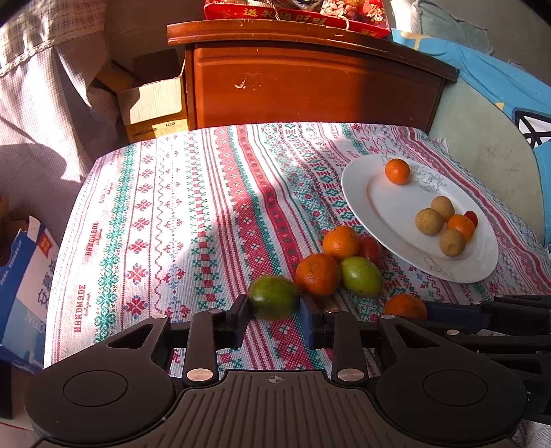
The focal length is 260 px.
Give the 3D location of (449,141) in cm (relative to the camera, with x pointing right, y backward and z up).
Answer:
(34.1, -39.8, 19.0)

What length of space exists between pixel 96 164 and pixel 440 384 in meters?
0.39

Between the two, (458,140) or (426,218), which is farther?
(458,140)

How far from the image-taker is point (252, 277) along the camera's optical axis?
0.19 meters

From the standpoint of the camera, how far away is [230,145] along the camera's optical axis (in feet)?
1.03

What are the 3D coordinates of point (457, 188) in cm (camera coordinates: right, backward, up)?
(24.9, -28.8, 6.8)

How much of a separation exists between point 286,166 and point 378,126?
21.8 cm

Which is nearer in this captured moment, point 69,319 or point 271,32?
point 69,319

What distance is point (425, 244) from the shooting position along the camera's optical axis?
0.721 ft

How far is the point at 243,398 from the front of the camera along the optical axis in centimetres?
5.1

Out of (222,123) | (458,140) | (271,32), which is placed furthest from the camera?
(458,140)

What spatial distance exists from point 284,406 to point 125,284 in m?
0.17

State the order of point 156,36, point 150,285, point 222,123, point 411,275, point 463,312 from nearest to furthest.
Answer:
point 463,312, point 150,285, point 411,275, point 222,123, point 156,36

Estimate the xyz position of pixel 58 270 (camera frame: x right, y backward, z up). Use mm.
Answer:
(-199, -170, -29)

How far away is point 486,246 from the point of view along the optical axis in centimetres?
21.8

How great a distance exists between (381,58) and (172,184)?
357mm

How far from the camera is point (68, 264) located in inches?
6.79

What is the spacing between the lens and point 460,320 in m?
0.14

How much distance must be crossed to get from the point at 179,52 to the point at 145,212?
1.988 ft

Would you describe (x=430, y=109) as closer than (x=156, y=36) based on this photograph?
Yes

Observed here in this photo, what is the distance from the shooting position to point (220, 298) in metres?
0.18

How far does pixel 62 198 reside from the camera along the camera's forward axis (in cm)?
35.5

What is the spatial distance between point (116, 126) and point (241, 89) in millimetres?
284
